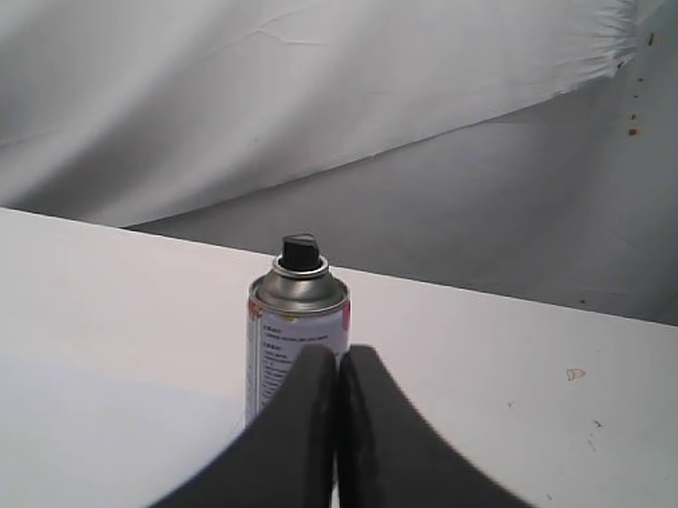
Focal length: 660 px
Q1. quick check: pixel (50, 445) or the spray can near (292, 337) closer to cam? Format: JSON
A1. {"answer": "spray can near (292, 337)"}

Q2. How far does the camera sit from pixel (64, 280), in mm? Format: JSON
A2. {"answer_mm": 676}

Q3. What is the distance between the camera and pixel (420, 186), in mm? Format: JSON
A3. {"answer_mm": 993}

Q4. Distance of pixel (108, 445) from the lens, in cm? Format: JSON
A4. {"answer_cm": 44.3}

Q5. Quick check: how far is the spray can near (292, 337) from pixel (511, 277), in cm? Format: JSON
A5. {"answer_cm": 73.6}

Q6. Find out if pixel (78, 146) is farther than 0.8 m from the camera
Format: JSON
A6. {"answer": true}

